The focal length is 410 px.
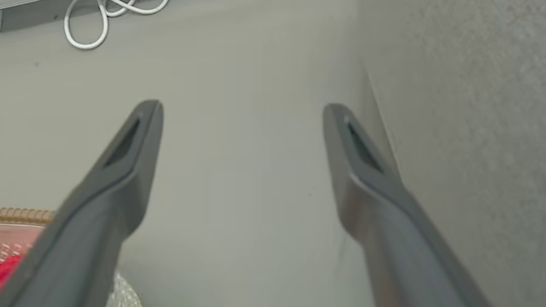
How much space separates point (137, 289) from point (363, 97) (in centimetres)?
34.3

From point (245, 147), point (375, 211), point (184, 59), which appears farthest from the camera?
point (184, 59)

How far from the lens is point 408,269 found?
0.068 meters

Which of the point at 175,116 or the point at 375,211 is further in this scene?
the point at 175,116

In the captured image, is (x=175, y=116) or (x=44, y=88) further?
(x=44, y=88)

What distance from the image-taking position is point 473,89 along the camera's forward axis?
0.185 m

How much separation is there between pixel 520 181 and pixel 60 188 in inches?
19.64

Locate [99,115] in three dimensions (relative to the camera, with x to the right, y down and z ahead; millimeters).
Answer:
(-246, -53, 558)

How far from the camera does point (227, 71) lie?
570 mm

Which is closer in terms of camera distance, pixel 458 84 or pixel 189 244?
pixel 458 84

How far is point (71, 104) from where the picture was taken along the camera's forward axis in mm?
574

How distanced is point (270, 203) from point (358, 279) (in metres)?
0.117

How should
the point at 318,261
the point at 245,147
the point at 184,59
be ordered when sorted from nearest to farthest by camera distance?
the point at 318,261, the point at 245,147, the point at 184,59

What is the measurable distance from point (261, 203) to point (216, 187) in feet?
0.188

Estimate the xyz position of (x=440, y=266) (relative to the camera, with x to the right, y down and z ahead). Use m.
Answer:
(0.026, 0.017, 0.068)

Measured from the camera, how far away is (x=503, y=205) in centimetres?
17.4

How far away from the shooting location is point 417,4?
0.231 m

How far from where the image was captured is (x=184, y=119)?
21.10 inches

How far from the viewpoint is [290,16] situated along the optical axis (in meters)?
0.612

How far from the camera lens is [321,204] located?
45.7 centimetres

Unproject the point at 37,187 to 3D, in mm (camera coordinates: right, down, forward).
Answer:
(-302, 44, 510)

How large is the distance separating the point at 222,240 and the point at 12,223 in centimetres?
20.5

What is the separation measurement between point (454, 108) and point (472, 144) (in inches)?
0.86
